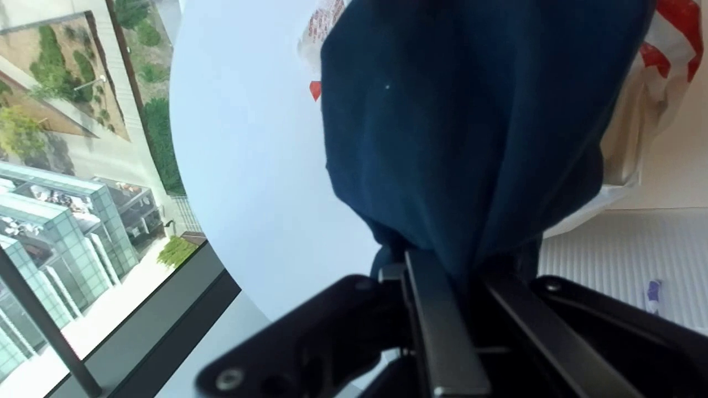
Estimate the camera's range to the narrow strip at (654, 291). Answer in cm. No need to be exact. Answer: approximately 36cm
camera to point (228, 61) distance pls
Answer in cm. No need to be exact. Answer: approximately 55cm
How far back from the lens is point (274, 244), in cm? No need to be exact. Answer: approximately 75cm
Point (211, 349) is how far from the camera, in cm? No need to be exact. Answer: approximately 140cm
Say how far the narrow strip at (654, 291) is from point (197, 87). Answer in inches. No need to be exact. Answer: approximately 24in
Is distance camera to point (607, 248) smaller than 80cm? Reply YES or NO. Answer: YES
